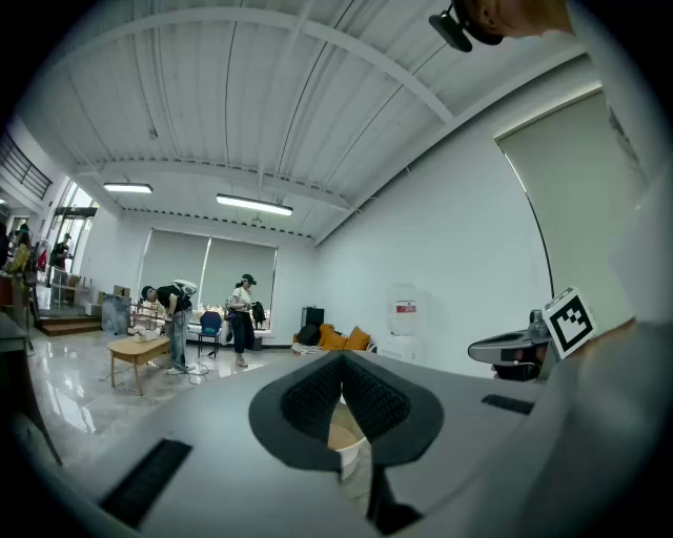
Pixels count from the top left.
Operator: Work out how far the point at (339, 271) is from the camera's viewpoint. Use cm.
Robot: 302.5 centimeters
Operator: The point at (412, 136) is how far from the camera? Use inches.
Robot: 54.0 inches
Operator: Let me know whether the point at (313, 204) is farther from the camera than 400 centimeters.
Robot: no
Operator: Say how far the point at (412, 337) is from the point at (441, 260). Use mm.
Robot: 725 millimeters
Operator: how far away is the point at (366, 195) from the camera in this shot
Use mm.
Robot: 2216 millimeters
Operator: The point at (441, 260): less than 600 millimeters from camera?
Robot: no
